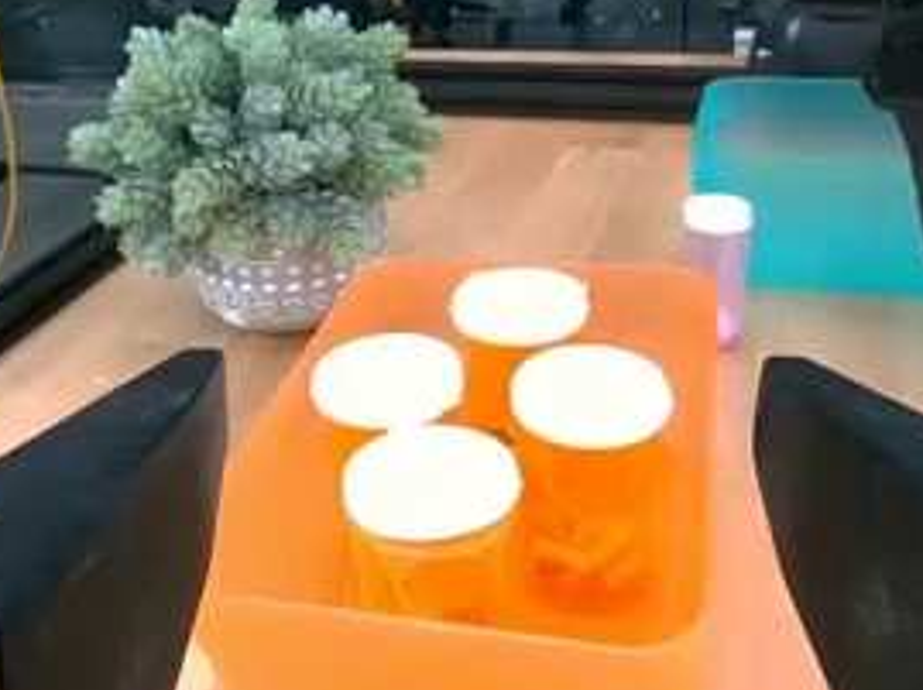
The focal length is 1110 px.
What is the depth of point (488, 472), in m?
0.287
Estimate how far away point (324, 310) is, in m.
0.495
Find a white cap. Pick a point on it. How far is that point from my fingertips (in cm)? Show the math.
Where the fingertips would meet: at (500, 415), depth ≈ 11.0 cm
White cap: at (430, 478), depth ≈ 28.6 cm
Forward = object depth − fingertip depth = 28.6 − 11.0 = 17.6 cm
Right of the fingertips ≈ -0.2 cm
Down from the fingertips ≈ 4.7 cm
Total distance = √(forward² + right² + down²) = √(17.6² + (-0.2)² + 4.7²) = 18.2 cm
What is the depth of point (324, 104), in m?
0.451
